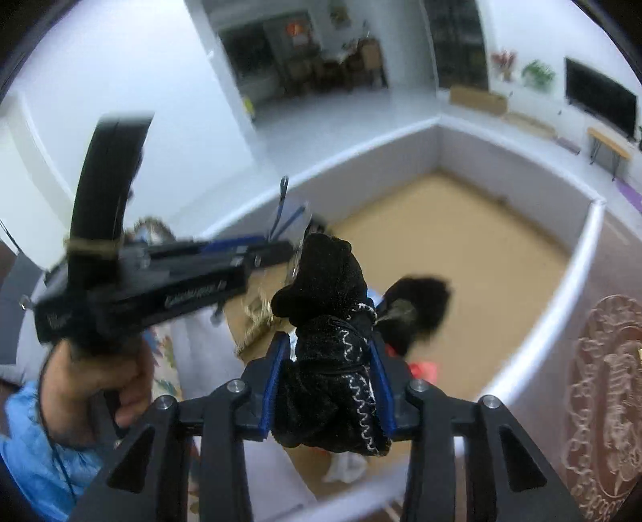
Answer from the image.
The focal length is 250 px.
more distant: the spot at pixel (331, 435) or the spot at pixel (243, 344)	the spot at pixel (243, 344)
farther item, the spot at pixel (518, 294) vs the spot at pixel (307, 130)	the spot at pixel (307, 130)
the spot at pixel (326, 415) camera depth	9.5 cm
